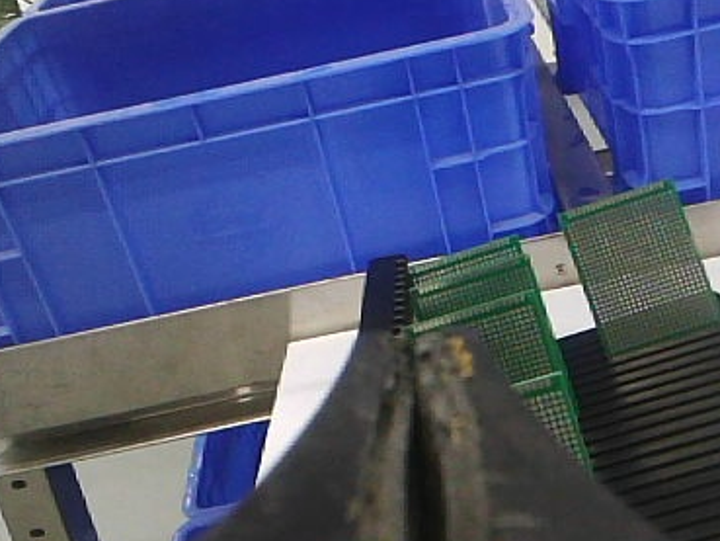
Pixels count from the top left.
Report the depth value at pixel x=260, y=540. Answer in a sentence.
It's about 7.1cm away.
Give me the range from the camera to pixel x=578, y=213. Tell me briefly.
Approximately 47.1cm.
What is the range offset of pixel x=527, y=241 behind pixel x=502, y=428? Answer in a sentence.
Pixel x=527, y=241 is 52.6cm farther back.
